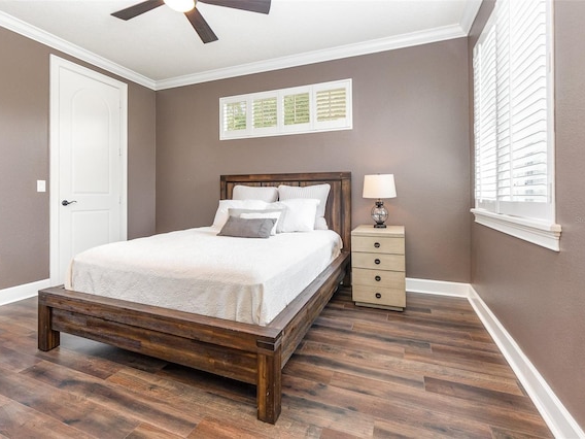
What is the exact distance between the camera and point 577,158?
1.25m

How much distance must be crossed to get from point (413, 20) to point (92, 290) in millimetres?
3585

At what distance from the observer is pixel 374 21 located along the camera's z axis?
9.83 ft

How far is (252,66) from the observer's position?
12.8 feet

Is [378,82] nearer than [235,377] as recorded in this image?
No

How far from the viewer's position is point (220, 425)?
4.49ft

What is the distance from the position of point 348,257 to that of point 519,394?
72.6 inches

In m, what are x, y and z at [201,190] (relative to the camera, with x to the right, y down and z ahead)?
(-1.31, -0.42, 4.32)

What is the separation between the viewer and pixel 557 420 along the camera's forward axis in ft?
4.45

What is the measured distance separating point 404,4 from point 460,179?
67.9 inches

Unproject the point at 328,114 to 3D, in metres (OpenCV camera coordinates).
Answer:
(0.42, -1.24, 3.63)

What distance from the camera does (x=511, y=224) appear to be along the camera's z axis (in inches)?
73.0

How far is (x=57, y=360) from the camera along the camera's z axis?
187cm

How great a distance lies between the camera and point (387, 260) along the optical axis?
2764 mm

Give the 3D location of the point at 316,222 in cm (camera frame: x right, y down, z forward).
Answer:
(26, 3, 334)

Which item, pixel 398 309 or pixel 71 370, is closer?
pixel 71 370

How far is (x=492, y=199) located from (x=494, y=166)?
0.79 feet

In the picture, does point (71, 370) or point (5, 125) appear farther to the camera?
point (5, 125)

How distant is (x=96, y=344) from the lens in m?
2.08

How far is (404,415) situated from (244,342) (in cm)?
82

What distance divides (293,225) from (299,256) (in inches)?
40.8

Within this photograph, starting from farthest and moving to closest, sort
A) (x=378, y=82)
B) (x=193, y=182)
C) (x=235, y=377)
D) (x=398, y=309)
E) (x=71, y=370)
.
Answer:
(x=193, y=182) → (x=378, y=82) → (x=398, y=309) → (x=71, y=370) → (x=235, y=377)

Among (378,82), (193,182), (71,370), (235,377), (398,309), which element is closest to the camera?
(235,377)
